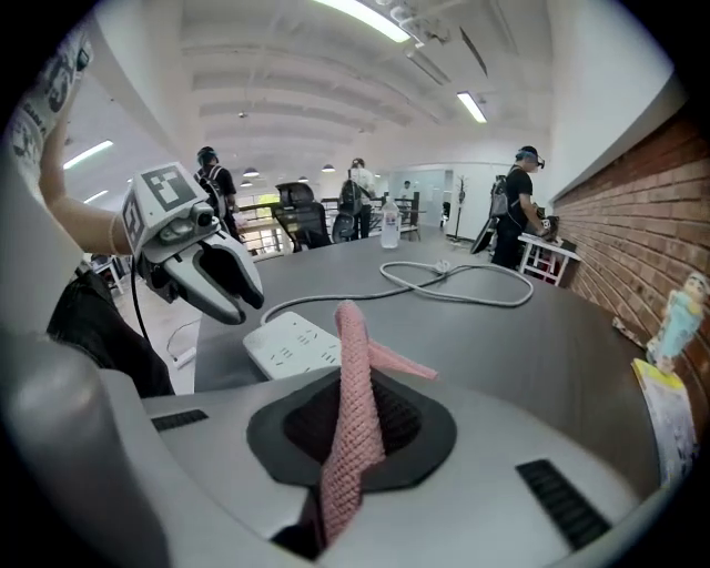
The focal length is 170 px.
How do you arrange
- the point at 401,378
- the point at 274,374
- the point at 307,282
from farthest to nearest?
the point at 307,282 > the point at 274,374 > the point at 401,378

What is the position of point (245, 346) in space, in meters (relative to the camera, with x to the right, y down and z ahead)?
(-0.141, 0.082, 0.179)

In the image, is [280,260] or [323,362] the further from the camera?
[280,260]

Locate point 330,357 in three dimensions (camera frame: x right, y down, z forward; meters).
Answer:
(-0.029, 0.082, 0.169)

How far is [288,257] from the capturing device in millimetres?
582

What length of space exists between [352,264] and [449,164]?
224.38 inches

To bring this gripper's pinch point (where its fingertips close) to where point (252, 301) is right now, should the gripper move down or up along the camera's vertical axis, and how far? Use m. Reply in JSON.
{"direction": "up", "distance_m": 0.031}

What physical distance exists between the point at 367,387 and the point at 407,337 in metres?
0.168

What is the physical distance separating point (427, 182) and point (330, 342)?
606.5 cm

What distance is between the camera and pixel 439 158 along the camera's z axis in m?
4.067

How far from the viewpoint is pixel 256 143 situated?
348.8cm

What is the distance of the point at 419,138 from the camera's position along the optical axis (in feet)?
13.218

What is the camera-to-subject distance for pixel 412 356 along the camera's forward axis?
20.1 cm

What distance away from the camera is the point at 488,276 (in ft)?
1.359

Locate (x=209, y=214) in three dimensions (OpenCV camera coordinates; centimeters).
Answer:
(-17.3, -7.8, 14.8)

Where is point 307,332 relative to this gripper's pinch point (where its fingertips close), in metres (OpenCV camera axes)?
(-0.056, 0.012, 0.097)

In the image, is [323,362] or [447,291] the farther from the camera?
[447,291]

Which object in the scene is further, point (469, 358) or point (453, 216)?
point (453, 216)

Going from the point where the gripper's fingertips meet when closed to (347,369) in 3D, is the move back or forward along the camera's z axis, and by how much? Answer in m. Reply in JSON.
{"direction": "back", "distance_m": 0.019}

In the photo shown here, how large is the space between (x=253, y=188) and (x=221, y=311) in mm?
5803

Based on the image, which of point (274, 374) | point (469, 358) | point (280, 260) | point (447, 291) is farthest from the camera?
point (280, 260)

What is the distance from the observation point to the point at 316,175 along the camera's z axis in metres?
4.708

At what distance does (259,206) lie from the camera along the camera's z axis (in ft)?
8.275

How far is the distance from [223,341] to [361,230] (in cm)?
193.0

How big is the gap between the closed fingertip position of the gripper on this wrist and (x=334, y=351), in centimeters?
7.8

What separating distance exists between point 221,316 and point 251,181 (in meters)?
5.823

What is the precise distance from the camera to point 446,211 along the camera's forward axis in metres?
4.893
